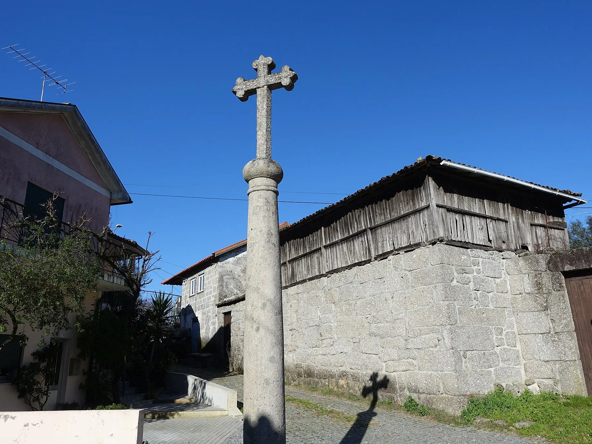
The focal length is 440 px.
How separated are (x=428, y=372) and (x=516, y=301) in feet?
8.43

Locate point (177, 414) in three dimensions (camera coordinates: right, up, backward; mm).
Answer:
(-2534, -4143, -9483)

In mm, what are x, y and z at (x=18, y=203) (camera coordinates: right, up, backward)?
(-5126, 336, -8231)

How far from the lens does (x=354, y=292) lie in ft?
35.6

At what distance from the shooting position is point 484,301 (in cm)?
879

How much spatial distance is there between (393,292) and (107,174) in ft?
29.0

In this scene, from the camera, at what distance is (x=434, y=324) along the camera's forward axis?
831cm

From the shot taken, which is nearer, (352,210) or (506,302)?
(506,302)

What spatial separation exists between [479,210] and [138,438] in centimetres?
799

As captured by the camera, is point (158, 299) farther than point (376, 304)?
Yes

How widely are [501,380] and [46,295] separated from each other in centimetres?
829

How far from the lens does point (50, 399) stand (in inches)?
384

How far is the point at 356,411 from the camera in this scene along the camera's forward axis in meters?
9.03

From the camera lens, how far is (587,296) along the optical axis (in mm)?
8756

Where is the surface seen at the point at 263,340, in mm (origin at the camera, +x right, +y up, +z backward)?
(-266, -972, -3598)

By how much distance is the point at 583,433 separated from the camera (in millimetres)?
6248

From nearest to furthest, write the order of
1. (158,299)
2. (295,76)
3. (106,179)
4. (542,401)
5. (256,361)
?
(256,361) → (295,76) → (542,401) → (106,179) → (158,299)

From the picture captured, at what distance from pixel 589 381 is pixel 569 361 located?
1.59 ft

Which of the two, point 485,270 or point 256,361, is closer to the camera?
point 256,361

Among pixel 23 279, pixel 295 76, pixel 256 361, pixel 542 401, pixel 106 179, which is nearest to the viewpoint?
pixel 256 361

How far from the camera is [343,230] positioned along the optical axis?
11.7 m

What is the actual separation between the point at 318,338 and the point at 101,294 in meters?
6.21

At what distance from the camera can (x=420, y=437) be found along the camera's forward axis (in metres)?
6.76
